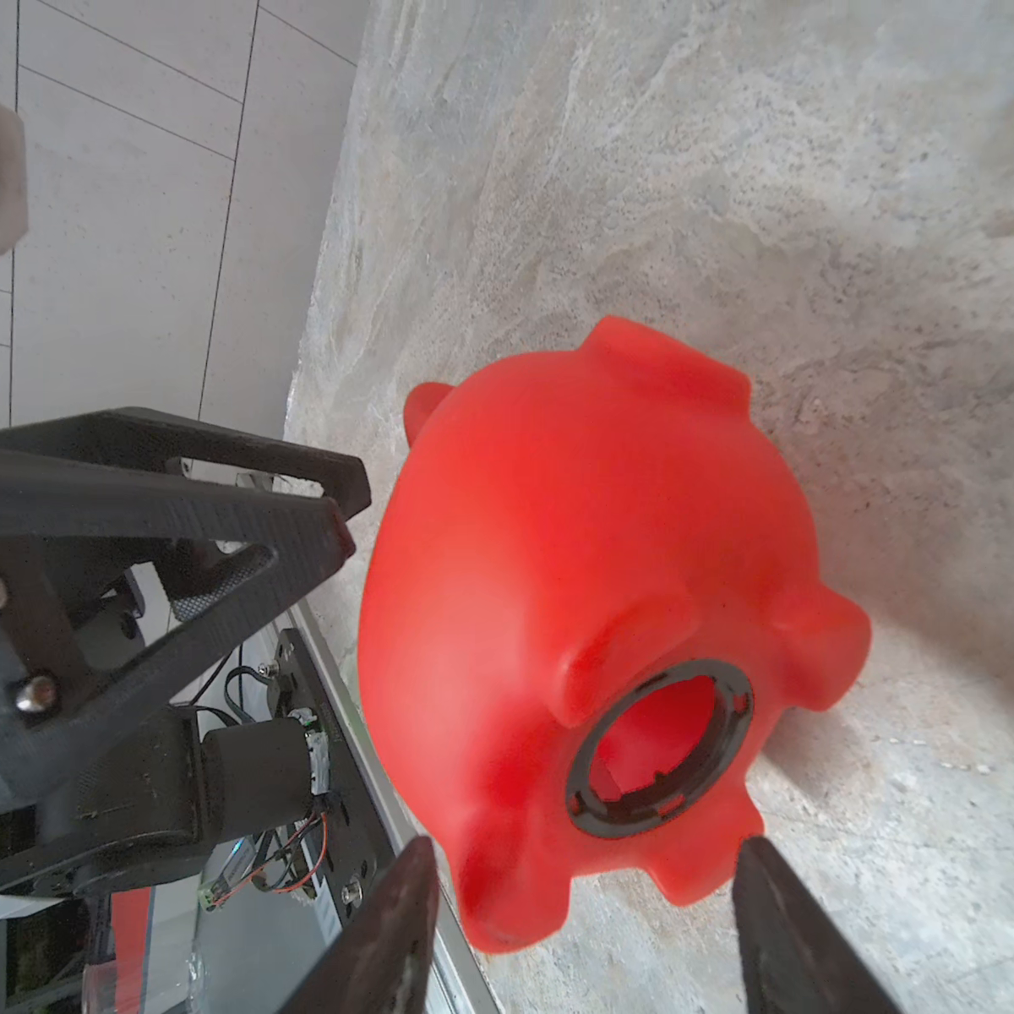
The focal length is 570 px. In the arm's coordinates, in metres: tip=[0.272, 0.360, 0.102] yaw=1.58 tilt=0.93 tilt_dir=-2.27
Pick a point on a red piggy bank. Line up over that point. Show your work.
Red piggy bank: pixel (602, 621)
Where the gripper would land: (816, 759)
Gap right in the picture ≈ 0.015 m (measured parallel to the ground, though from here the point appears left of the landing spot)
Gap up in the picture ≈ 0.038 m
Picture right, in the arm's axes = (cos(yaw), sin(yaw)) = (cos(1.58), sin(1.58)) = (-0.009, 1.000)
Picture up, in the arm's axes = (-sin(yaw), cos(yaw)) = (-1.000, -0.009)
Move = gap right × picture right + gap up × picture up = 0.015 × (-0.009, 1.000) + 0.038 × (-1.000, -0.009) = (-0.038, 0.015) m
Target = tip + move = (0.272, 0.360) + (-0.038, 0.015) = (0.234, 0.375) m
Distance to move = √((-0.038)² + 0.015²) = 0.041 m
Lined up before moving (within 0.02 m)? 0.041 ≥ 0.02, so no
